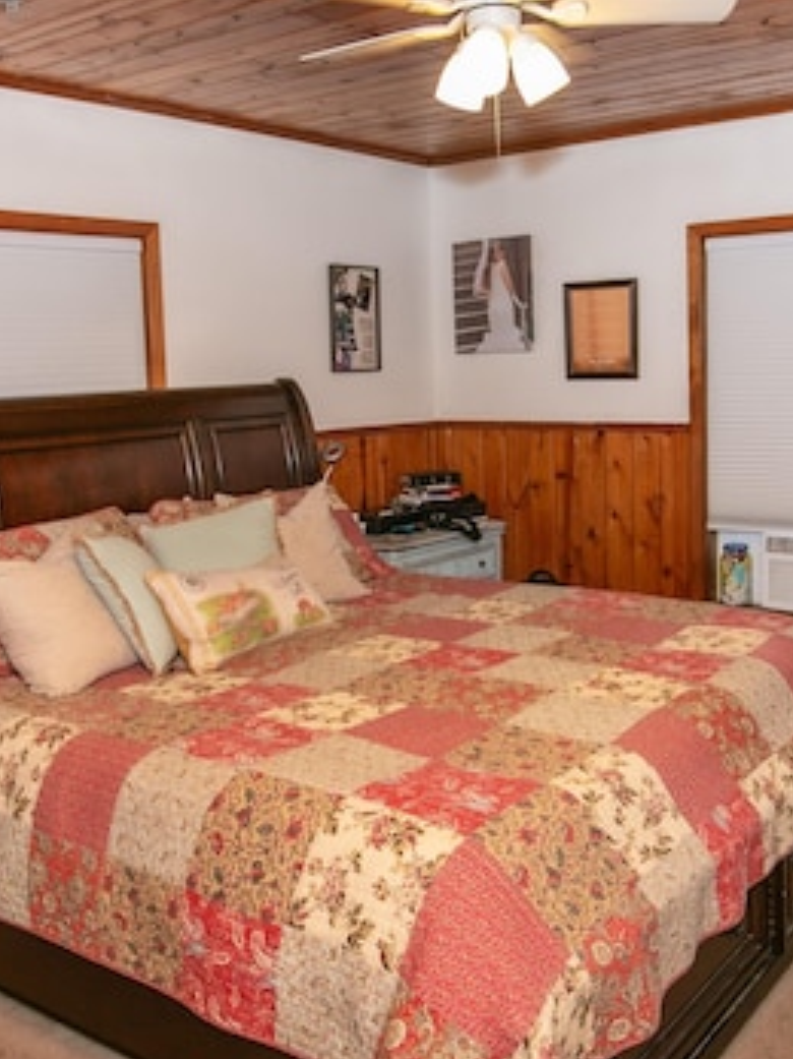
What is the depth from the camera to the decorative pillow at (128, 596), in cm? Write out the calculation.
Edges: (84, 538), (170, 669)
Physical span across the view: about 42.1 cm
Span in pixels = sqrt((170 - 84)^2 + (669 - 538)^2) = 157 px
Focal length: about 1220 px
Depth = focal length * physical span / span in pixels = 1220 * 42.1 / 157 = 327.1 cm
